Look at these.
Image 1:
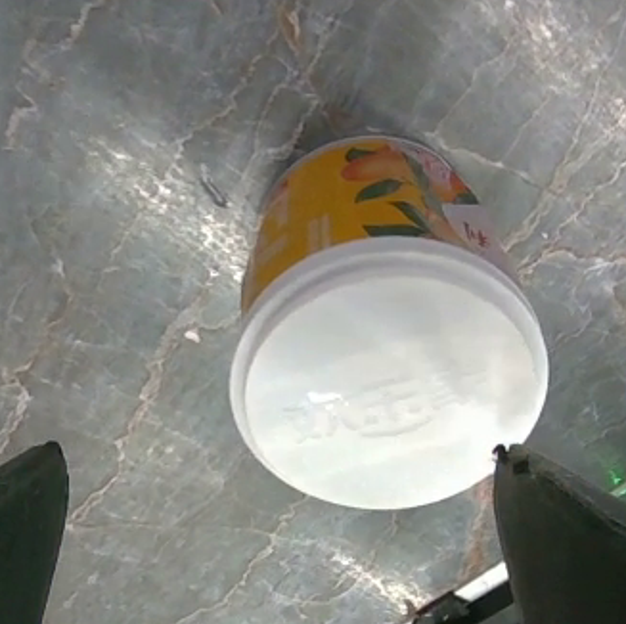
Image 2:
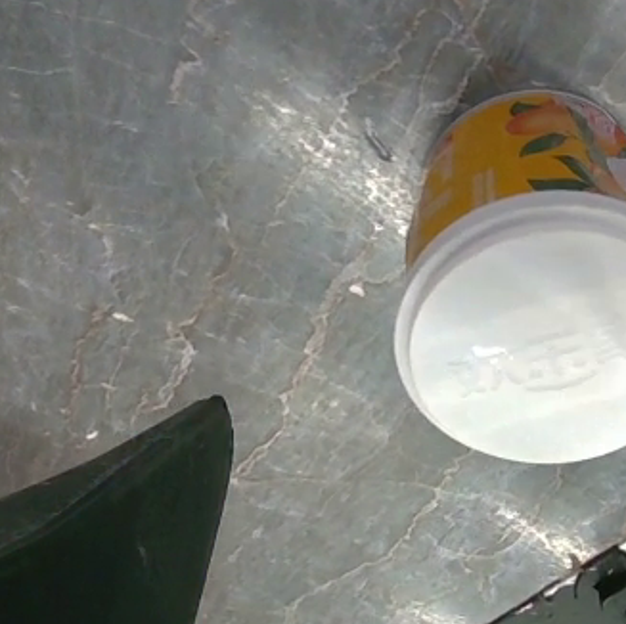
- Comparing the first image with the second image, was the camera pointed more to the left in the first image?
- no
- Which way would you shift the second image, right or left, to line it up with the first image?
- left
